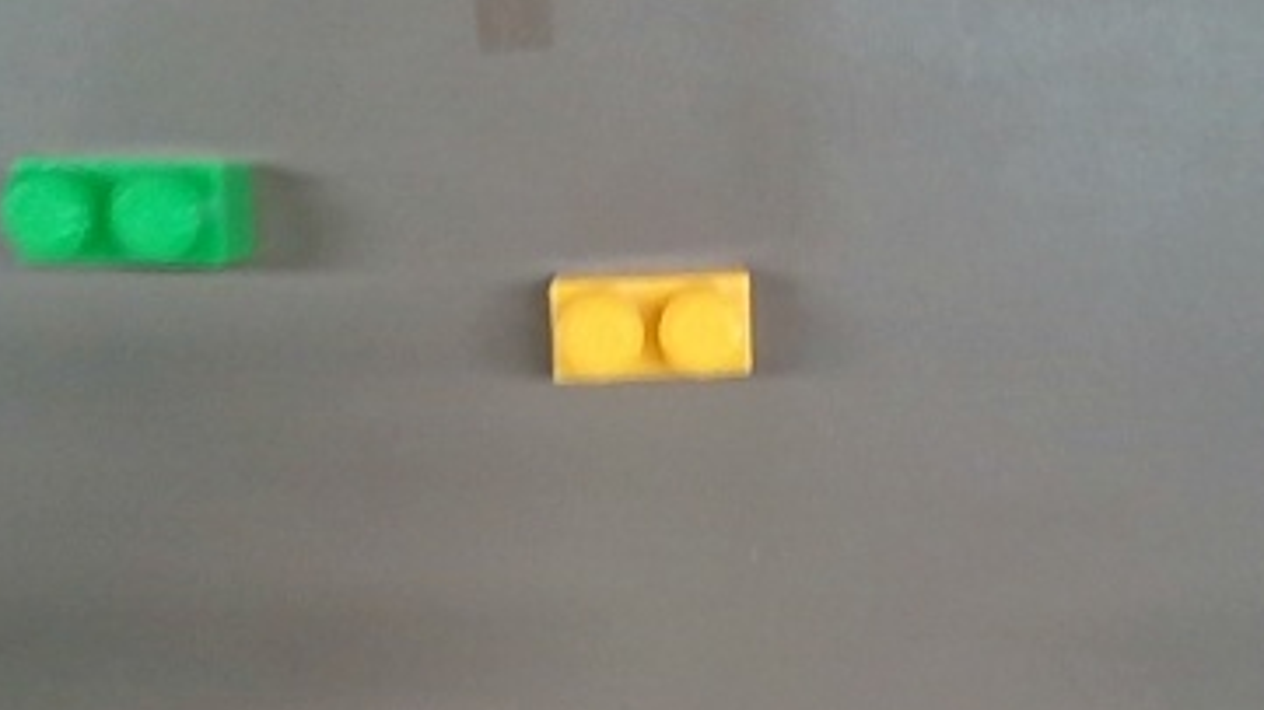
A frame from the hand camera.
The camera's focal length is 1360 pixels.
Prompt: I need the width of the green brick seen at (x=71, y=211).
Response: 3.2 cm.

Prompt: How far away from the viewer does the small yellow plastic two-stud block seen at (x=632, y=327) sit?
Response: 41.4 cm.

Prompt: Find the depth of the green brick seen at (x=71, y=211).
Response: 40.4 cm.

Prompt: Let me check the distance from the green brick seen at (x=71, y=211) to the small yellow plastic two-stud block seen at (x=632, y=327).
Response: 17.1 cm.

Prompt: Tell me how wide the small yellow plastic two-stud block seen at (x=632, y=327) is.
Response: 3.4 cm.

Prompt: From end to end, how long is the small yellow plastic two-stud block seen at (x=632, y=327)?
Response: 6.1 cm.

